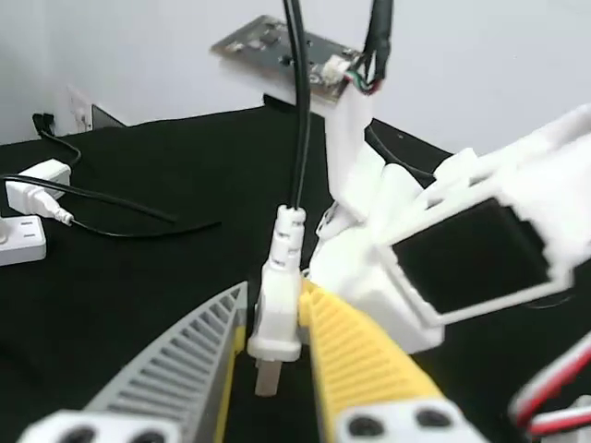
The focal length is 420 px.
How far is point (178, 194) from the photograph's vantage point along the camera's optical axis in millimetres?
415

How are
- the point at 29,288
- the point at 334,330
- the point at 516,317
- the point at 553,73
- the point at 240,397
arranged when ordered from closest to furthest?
the point at 334,330
the point at 240,397
the point at 29,288
the point at 516,317
the point at 553,73

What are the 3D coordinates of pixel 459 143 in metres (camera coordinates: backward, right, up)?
(-0.609, 0.252, 0.105)

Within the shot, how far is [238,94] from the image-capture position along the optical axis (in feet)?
2.78

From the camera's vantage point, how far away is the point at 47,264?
1.015 ft

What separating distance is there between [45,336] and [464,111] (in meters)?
0.56

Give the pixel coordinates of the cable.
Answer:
(301, 111)

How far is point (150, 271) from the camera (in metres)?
0.32

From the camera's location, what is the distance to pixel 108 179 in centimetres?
41.2

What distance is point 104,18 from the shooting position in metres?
1.01

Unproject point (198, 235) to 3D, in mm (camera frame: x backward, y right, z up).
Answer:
(-369, -76, -17)

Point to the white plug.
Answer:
(288, 240)

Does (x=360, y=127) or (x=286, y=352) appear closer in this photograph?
(x=286, y=352)

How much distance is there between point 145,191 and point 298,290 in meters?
0.32

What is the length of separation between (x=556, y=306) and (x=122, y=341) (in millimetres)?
357

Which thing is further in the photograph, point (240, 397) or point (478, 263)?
point (240, 397)

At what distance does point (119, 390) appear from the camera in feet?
0.26

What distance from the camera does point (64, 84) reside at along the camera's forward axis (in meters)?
1.24

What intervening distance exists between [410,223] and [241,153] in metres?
0.40
